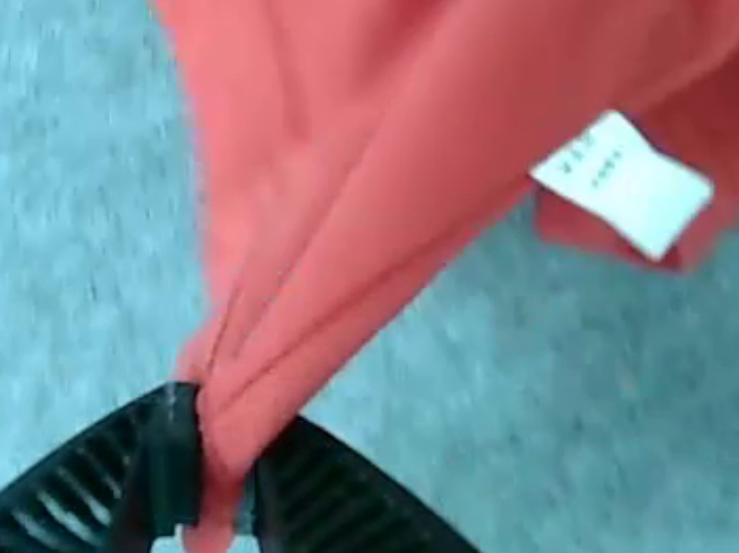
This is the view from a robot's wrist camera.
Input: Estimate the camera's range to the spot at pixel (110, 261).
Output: 8.8 in.
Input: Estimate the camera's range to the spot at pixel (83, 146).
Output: 8.5 in.
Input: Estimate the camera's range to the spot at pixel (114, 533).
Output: 4.0 in.
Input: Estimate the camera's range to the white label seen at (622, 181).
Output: 8.2 in.
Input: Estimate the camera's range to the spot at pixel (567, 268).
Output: 8.9 in.
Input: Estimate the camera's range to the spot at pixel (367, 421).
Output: 9.3 in.
